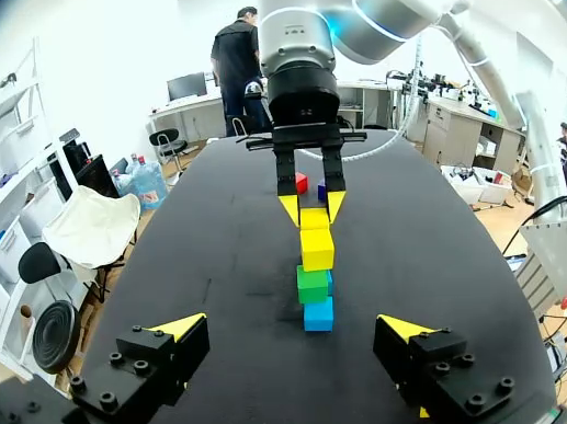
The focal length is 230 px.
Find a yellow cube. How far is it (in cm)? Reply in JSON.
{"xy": [317, 242], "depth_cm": 22.7}
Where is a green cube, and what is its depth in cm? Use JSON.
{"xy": [313, 284], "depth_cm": 22.4}
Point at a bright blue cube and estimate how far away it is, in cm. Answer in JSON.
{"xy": [317, 313], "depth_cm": 23.0}
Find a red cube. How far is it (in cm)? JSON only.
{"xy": [303, 182], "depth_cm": 44.1}
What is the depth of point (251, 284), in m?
0.30
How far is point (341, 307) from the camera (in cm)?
26.7
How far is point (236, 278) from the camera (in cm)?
31.2
